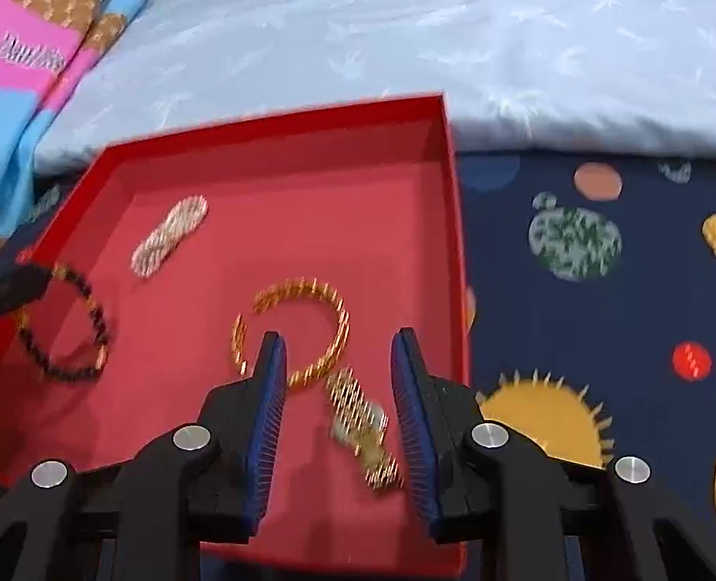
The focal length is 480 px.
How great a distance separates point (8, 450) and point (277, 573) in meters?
0.165

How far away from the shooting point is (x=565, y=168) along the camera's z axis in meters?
0.266

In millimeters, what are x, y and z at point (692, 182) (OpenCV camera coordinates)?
(211, -60, 240)

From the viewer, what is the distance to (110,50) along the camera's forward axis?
1.618ft

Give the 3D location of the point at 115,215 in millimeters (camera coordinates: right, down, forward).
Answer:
(-176, -50, 311)

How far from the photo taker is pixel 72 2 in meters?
0.456

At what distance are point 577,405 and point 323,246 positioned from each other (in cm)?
15.6

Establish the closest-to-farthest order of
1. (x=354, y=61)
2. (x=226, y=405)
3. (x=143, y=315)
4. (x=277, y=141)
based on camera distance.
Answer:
(x=226, y=405) → (x=143, y=315) → (x=277, y=141) → (x=354, y=61)

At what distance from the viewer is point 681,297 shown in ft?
0.645

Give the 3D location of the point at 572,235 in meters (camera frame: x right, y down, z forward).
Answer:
(0.113, -0.026, 0.233)

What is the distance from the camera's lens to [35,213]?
0.366m

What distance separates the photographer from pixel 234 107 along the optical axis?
1.056 feet

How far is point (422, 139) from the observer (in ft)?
0.909

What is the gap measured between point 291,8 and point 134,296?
353 mm

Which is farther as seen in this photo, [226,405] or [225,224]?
[225,224]

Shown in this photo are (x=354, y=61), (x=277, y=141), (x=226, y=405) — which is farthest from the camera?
(x=354, y=61)

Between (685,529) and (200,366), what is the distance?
8.41 inches

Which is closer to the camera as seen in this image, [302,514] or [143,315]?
[302,514]

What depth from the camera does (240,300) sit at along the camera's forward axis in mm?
249

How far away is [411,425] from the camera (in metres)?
0.091

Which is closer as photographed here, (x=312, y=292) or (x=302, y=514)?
(x=302, y=514)

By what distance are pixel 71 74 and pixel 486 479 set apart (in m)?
0.558

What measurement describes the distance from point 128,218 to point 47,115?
201 millimetres
